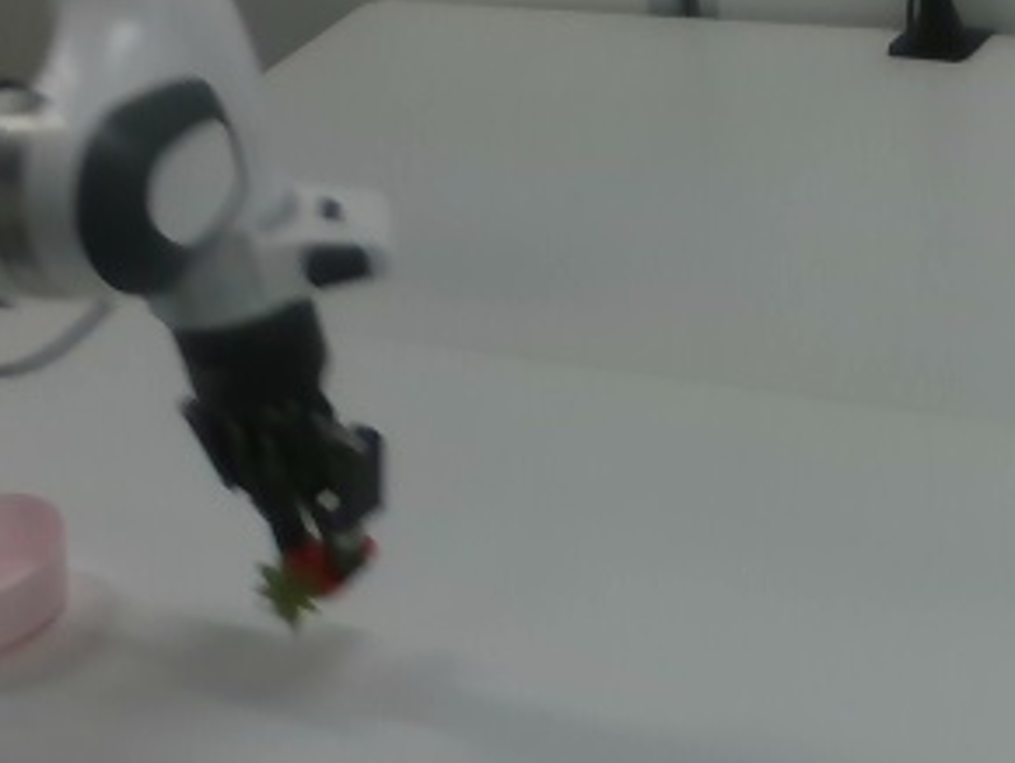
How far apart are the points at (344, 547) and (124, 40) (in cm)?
31.3
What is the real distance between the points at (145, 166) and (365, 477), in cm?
24.1
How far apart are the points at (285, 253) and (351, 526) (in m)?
0.158
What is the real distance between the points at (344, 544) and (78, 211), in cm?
28.9
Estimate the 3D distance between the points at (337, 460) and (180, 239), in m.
0.178
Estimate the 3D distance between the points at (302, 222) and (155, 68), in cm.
12.0
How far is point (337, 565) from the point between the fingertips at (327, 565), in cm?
3.3
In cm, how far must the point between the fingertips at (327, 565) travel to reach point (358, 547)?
4.0
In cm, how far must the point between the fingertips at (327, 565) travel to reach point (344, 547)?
4.3
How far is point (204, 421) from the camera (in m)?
1.161
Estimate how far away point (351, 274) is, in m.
1.055
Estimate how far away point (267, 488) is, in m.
1.174
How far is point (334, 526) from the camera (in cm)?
113.7
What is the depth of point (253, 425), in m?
1.128
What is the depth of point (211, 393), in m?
1.086
